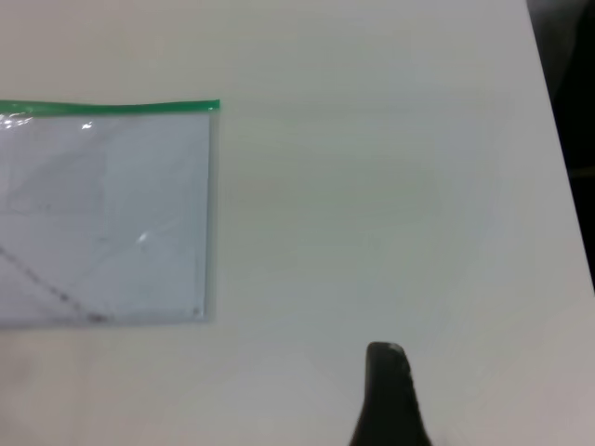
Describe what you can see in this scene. A clear plastic bag with a coloured strip along its top edge lies on a pale, flat surface, partly cut off by the left side of the photo. A dark gripper finger pokes up from the bottom edge. Beyond the surface's edge on the right, it is very dark.
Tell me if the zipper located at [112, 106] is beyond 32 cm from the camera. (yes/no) yes
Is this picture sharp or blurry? It is somewhat soft and blurry overall.
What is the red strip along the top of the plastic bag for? The strip is green, not red; it looks like the bag's seal.
